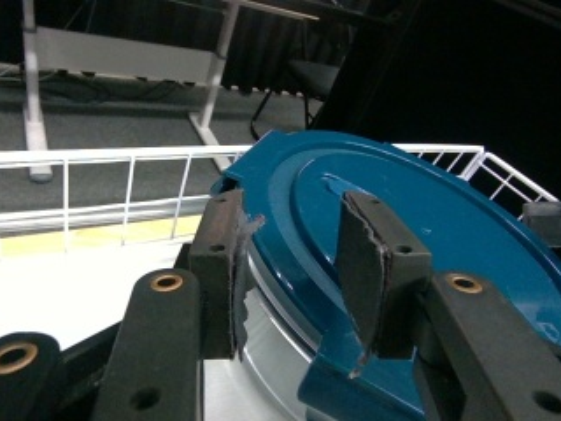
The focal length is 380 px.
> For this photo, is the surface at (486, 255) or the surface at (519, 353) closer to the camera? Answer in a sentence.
It's the surface at (519, 353).
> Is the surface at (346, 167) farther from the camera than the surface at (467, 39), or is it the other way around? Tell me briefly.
The surface at (467, 39).
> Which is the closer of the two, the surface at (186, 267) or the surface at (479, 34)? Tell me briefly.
Looks like the surface at (186, 267).
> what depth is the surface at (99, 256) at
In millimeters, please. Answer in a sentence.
The camera is 173 mm from the surface at (99, 256).
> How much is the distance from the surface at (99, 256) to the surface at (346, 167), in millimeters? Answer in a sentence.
I'd say 123 mm.
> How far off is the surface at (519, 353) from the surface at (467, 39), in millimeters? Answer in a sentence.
That's roughly 1352 mm.
